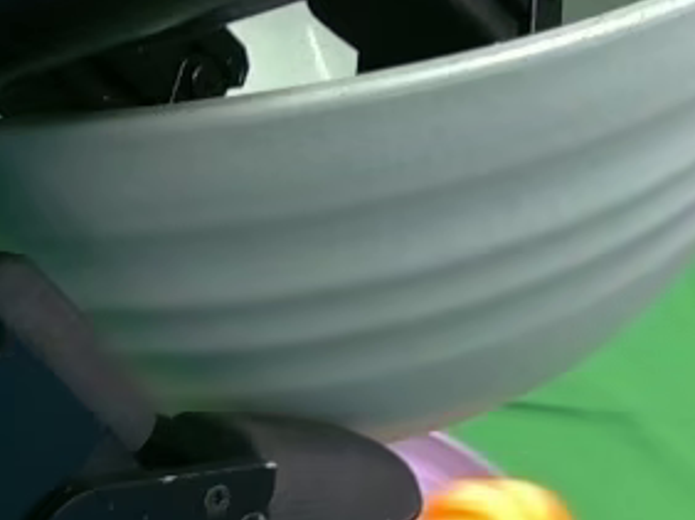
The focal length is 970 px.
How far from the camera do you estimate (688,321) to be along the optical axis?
2.325 feet

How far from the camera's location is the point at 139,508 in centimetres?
8.0

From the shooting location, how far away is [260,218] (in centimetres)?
8.4

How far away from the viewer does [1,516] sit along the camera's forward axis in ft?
0.238

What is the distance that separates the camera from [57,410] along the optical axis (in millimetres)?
75

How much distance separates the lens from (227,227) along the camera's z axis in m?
0.085

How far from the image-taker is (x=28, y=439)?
0.241 ft

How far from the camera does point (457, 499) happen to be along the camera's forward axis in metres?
0.410
